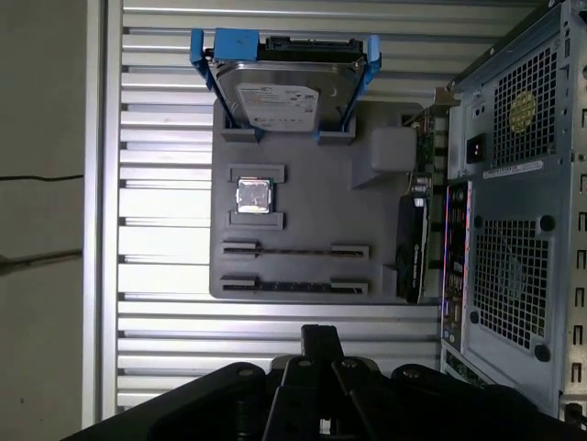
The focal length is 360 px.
- Estimate depth: the small square processor chip at (254, 195). A rough figure will do. Reply in plain English.
- The scene depth at the small square processor chip at (254, 195) is 36 cm.
- I'd like to know how much farther the ram at (295, 250) is than the dark expansion card at (413, 247) from where the camera is. A rough figure will do. Reply in plain English.
- From the camera, the ram at (295, 250) is more distant than the dark expansion card at (413, 247) by 7 cm.
- Of the two, the spot at pixel (559, 393) and the spot at pixel (229, 321), which is closest to the camera? Reply in plain English.
- Of the spot at pixel (229, 321) and the spot at pixel (559, 393), the one nearer the lens is the spot at pixel (559, 393).
- Tell me how far into the scene the spot at pixel (496, 180) sits, measured from the camera. A rough figure will do. Reply in plain English.
- The estimated depth of the spot at pixel (496, 180) from the camera is 28 cm.
- Can you tell me which is farther away, the spot at pixel (541, 169) or the spot at pixel (233, 318)? Reply in plain English.
- Of the two, the spot at pixel (541, 169) and the spot at pixel (233, 318), the farther is the spot at pixel (233, 318).
- Report the depth value at the spot at pixel (371, 378). A rough figure will do. Reply in plain English.
- The range from the camera to the spot at pixel (371, 378) is 10 cm.
